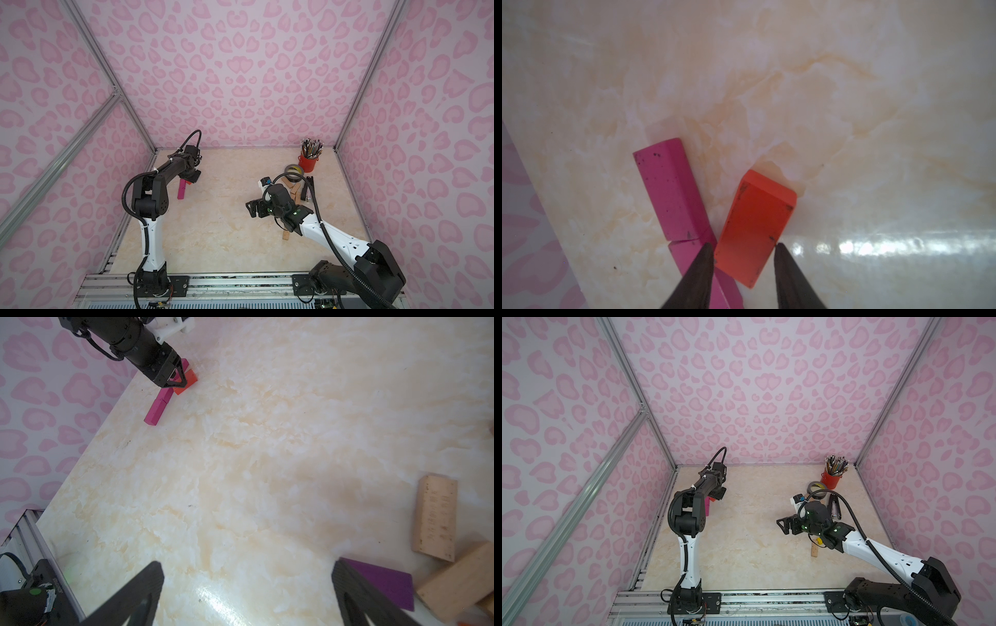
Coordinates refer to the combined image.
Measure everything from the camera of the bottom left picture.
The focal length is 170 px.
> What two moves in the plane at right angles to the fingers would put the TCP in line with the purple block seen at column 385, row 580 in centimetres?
13.5 centimetres right, then 7.4 centimetres down
